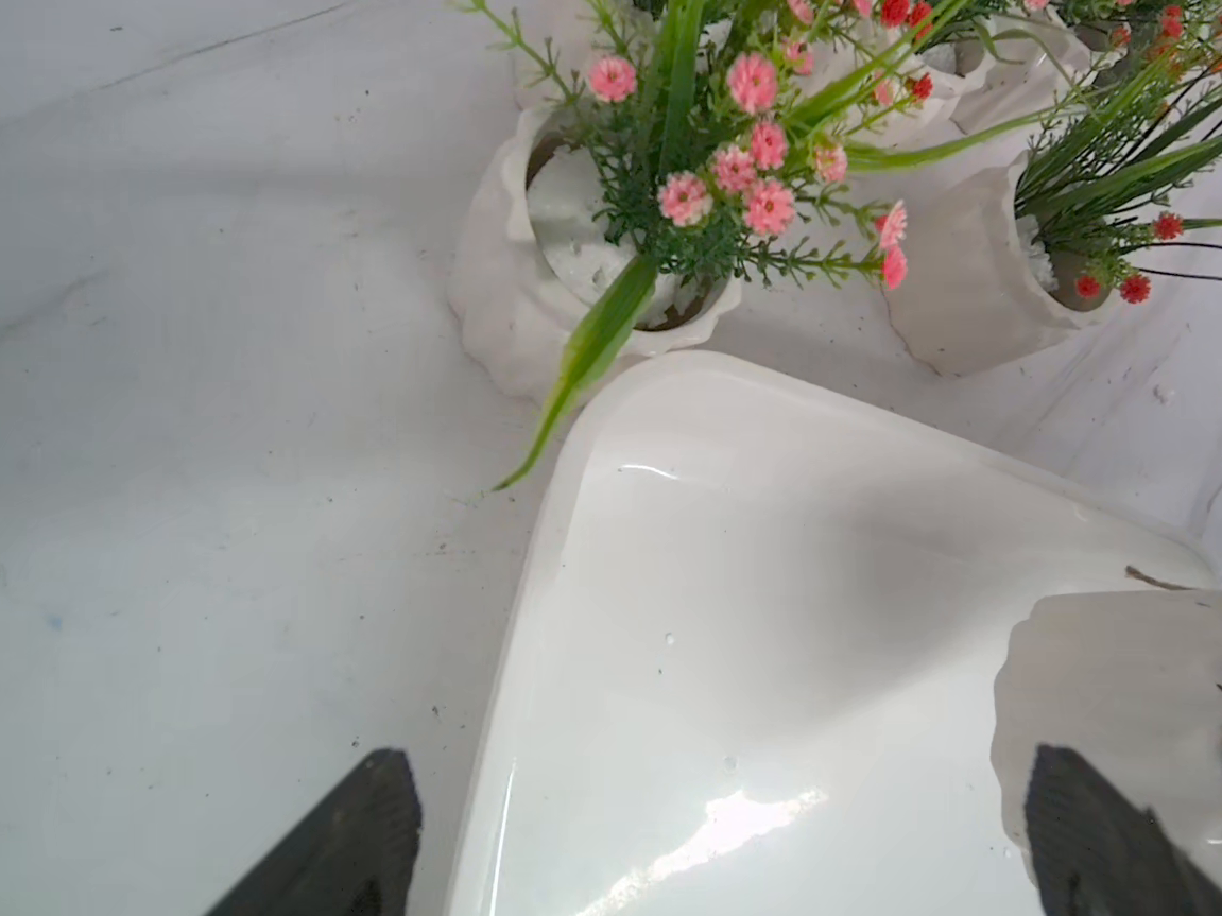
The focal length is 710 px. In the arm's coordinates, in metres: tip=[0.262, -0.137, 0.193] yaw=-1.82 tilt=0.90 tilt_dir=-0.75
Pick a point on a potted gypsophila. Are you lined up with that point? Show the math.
Potted gypsophila: at (696, 145)
Where the gripper would land if lowered vertically: (439, 675)
Gap right in the picture ≈ 0.020 m
Gap up in the picture ≈ 0.119 m
Picture right, in the arm's axes = (cos(yaw), sin(yaw)) = (cos(-1.82), sin(-1.82)) = (-0.247, -0.969)
Picture up, in the arm's axes = (-sin(yaw), cos(yaw)) = (0.969, -0.247)
Move = gap right * picture right + gap up * picture up = 0.020 * (-0.247, -0.969) + 0.119 * (0.969, -0.247) = (0.110, -0.049) m
Target = tip + move = (0.262, -0.137) + (0.110, -0.049) = (0.372, -0.186) m
Distance to move = sqrt(0.110^2 + (-0.049)^2) = 0.120 m
Lined up (within 0.02 m)? 0.120 >= 0.02, so no
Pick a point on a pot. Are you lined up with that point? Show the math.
Pot: at (519, 309)
Where the gripper would land if lowered vertically: (439, 675)
Gap right in the picture ≈ 0.001 m
Gap up in the picture ≈ 0.101 m
Picture right, in the arm's axes = (cos(yaw), sin(yaw)) = (cos(-1.82), sin(-1.82)) = (-0.247, -0.969)
Picture up, in the arm's axes = (-sin(yaw), cos(yaw)) = (0.969, -0.247)
Move = gap right * picture right + gap up * picture up = 0.001 * (-0.247, -0.969) + 0.101 * (0.969, -0.247) = (0.098, -0.026) m
Target = tip + move = (0.262, -0.137) + (0.098, -0.026) = (0.360, -0.163) m
Distance to move = sqrt(0.098^2 + (-0.026)^2) = 0.101 m
Lined up (within 0.02 m)? 0.101 >= 0.02, so no
